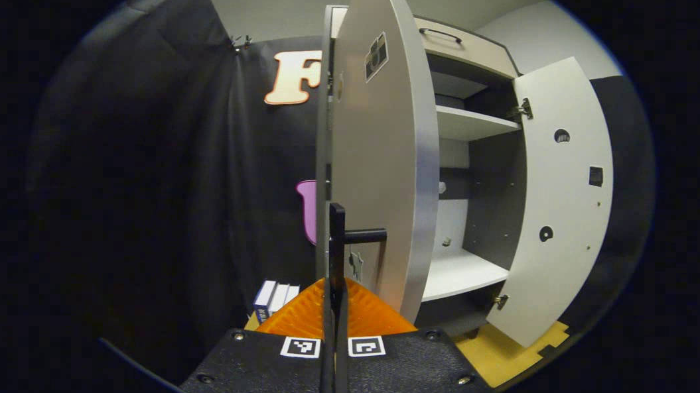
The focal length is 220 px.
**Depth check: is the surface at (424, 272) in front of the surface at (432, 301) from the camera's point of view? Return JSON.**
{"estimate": true}

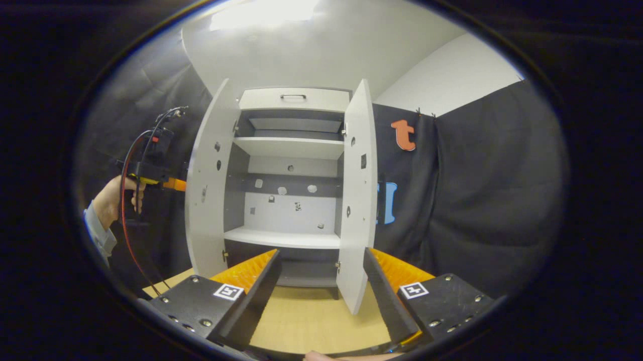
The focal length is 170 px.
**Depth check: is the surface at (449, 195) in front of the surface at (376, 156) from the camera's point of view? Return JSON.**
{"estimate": false}

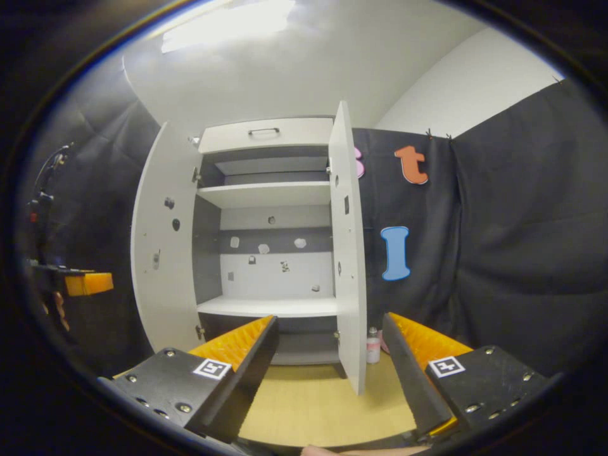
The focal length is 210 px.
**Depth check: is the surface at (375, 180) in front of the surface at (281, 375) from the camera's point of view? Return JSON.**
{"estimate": false}

